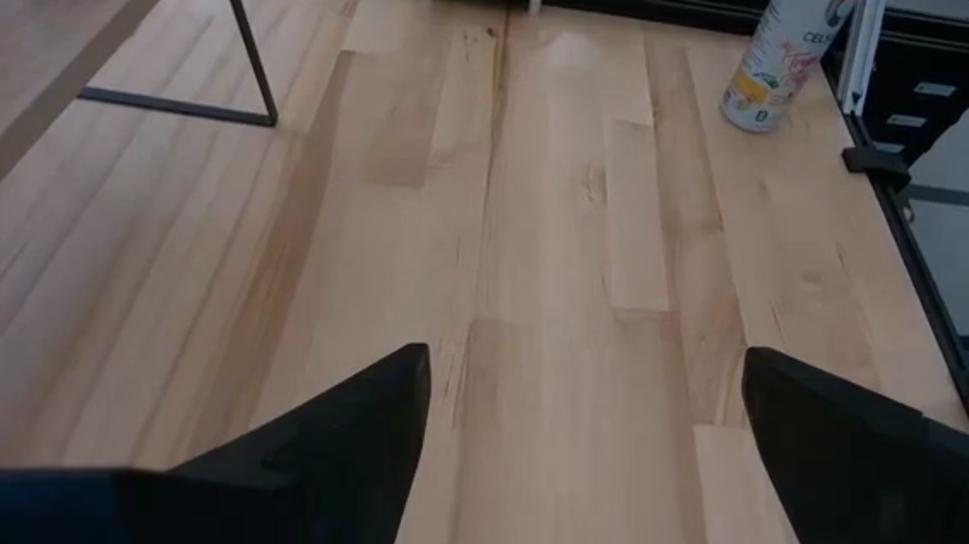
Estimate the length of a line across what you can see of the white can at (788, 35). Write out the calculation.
True span ≈ 5.5 cm
Edge pixels: (762, 19), (821, 57)
Span in the image = √((821 − 762)² + (57 − 19)²) = 70 px
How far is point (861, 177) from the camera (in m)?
0.49
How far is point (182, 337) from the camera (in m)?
0.32
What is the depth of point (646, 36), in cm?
56.0
